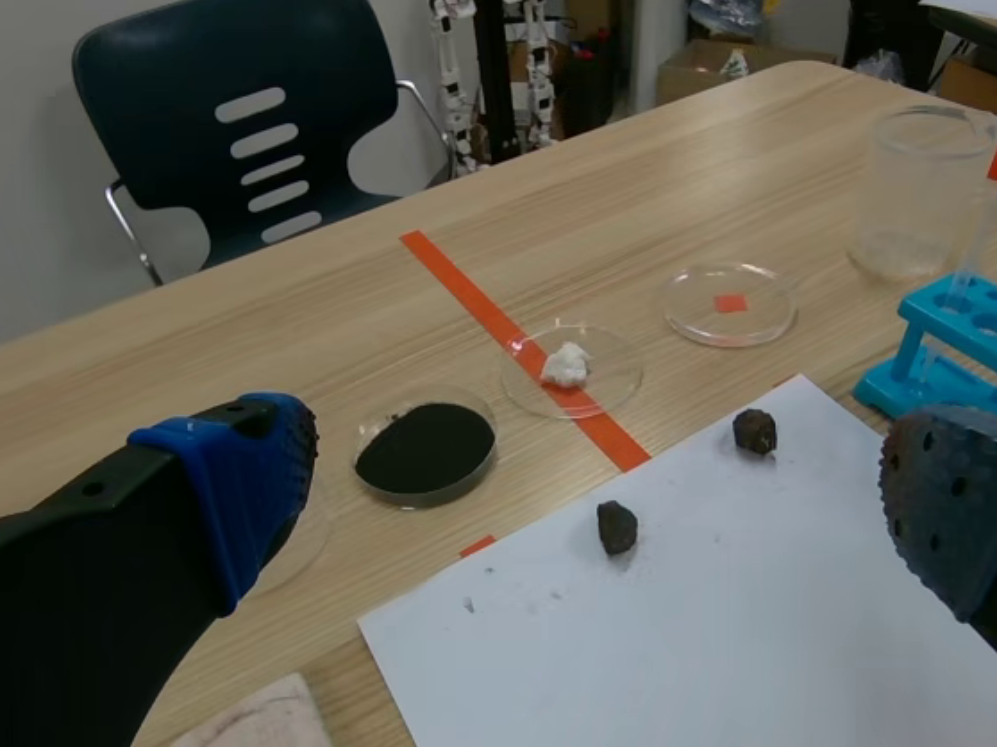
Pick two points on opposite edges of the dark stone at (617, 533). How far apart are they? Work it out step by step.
Physical span ≈ 2.6 cm
Edge pixels: (617, 503), (617, 554)
Span in the image = 554 − 503 = 51 px
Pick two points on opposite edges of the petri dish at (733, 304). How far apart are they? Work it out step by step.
Physical span ≈ 8.9 cm
Edge pixels: (665, 309), (794, 302)
Span in the image = √((794 − 665)² + (309 − 302)²) = 129 px
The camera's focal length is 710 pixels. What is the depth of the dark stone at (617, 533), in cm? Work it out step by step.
Distance from the camera = focal length × physical span ÷ span in the image = 710 × 2.6 ÷ 51 = 36.2 cm
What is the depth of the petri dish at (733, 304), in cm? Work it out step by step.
Distance from the camera = focal length × physical span ÷ span in the image = 710 × 8.9 ÷ 129 = 49.0 cm
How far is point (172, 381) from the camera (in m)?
0.493
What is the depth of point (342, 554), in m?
0.375
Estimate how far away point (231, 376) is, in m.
0.492
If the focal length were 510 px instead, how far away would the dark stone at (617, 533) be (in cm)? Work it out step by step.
Distance from the camera = focal length × physical span ÷ span in the image = 510 × 2.6 ÷ 51 = 26.0 cm
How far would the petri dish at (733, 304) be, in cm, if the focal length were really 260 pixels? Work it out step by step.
Distance from the camera = focal length × physical span ÷ span in the image = 260 × 8.9 ÷ 129 = 17.9 cm
